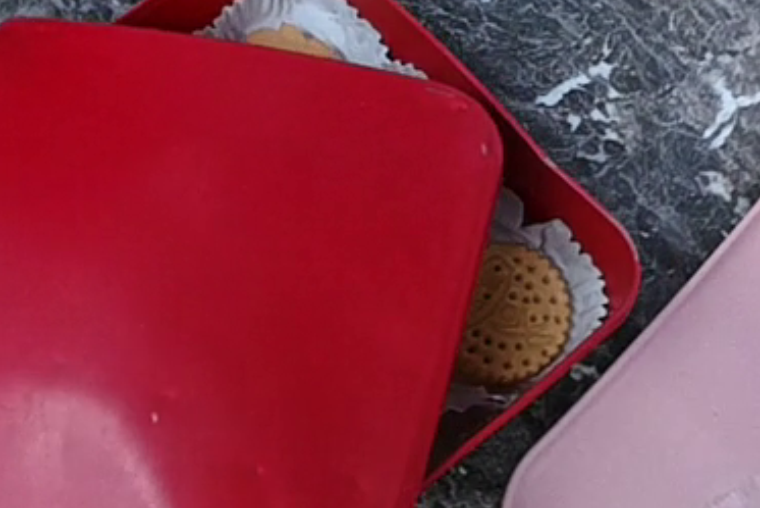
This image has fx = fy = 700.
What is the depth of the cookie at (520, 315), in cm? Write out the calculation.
Physical span ~ 4.8 cm
Endpoints: (502, 387), (537, 251)
Span in the image = sqrt((537 - 502)**2 + (387 - 251)**2) = 140 px
Depth = focal length * physical span / span in the image = 700 * 4.8 / 140 = 24.0 cm
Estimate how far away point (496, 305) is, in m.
0.23
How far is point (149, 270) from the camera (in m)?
0.17
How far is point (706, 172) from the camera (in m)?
0.26
